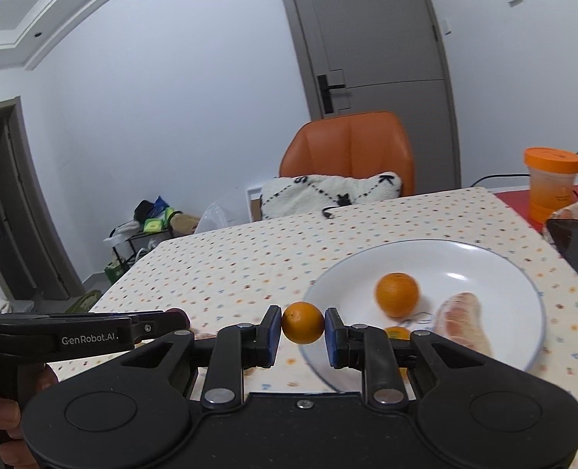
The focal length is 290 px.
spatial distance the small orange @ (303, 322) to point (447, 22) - 179 centimetres
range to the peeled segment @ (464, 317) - 19 centimetres
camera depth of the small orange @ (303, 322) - 13 centimetres
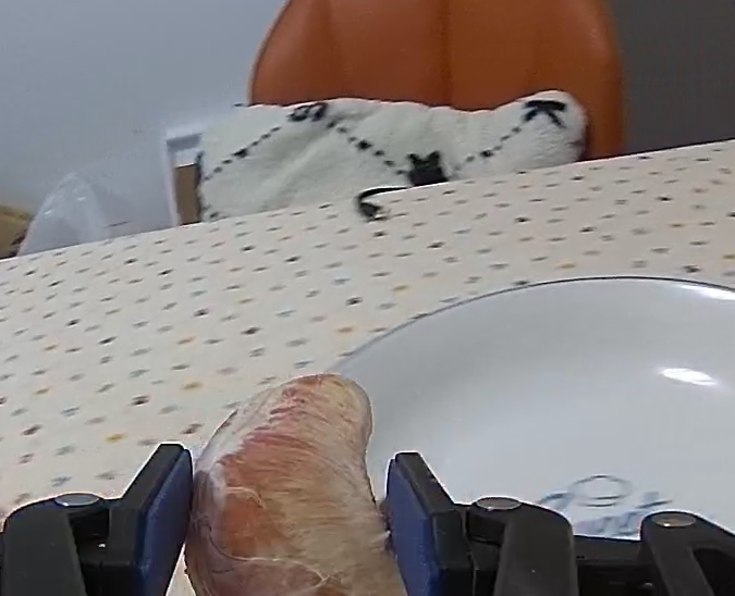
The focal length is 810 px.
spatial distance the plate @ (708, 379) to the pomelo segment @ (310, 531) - 21 centimetres
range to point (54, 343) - 46 centimetres
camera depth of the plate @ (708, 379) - 28 centimetres
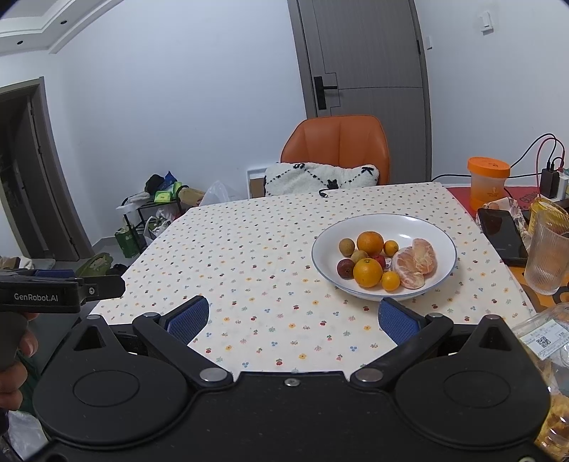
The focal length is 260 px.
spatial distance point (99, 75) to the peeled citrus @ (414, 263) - 267 centimetres
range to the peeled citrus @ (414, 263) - 32 centimetres
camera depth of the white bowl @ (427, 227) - 39 centimetres
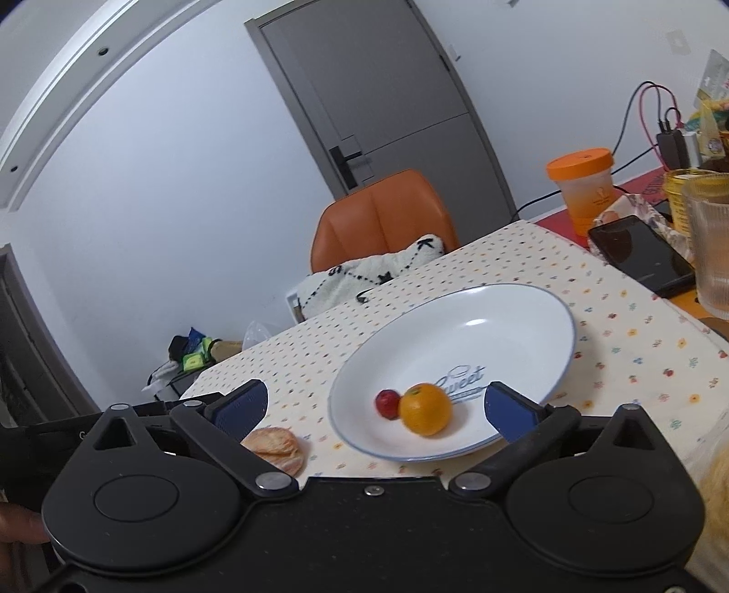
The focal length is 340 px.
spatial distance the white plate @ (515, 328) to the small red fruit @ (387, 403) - 13 centimetres
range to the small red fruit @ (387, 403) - 26 centimetres
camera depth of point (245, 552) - 4 centimetres
